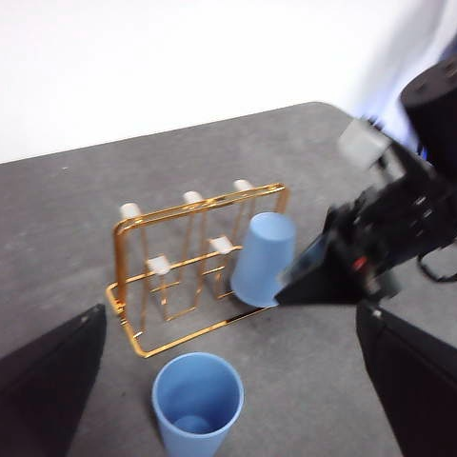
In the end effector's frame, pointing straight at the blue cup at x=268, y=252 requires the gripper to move down.
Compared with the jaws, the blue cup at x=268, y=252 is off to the right.
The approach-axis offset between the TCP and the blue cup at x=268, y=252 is 37.0cm.
